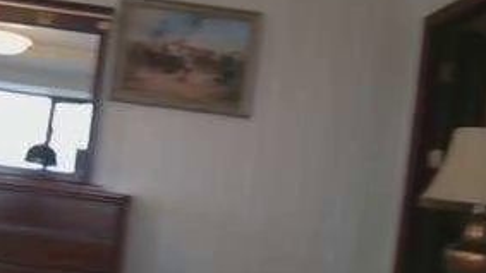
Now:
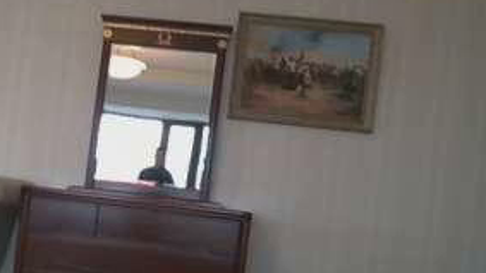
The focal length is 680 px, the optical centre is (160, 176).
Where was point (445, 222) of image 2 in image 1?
[315, 204]
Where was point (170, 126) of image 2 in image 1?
[55, 104]
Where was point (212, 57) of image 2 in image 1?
[93, 38]
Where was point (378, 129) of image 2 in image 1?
[254, 114]
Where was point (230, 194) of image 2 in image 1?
[110, 177]
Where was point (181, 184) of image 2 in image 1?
[61, 167]
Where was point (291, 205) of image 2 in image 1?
[170, 187]
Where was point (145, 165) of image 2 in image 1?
[24, 147]
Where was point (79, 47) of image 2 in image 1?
out of view
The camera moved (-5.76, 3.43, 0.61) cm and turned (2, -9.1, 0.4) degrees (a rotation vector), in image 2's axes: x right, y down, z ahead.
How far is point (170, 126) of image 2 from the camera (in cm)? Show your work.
In image 1: (55, 104)
Lens distortion: small
Corrected for the turn = (55, 104) rotated by (-2, 9.1, -0.4) degrees = (164, 129)
Shift in x = 164 - 170 = -6 px, too small to triangulate
Estimated depth ~ 374.4 cm
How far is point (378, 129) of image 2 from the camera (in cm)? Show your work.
In image 1: (254, 114)
Lens distortion: small
Corrected for the turn = (254, 114) rotated by (-2, 9.1, -0.4) degrees = (367, 135)
Shift in x = 367 - 378 = -11 px
Pixels from centre = 367 - 160 = 207 px
Depth = (focal length * move right - pixels from centre * move ahead) / shift = (680 * (-5.76) - 207 * 0.61) / (-11) = (-3916.8 - 126.27) / (-11) = -4043.07 / (-11) = 367.6 cm
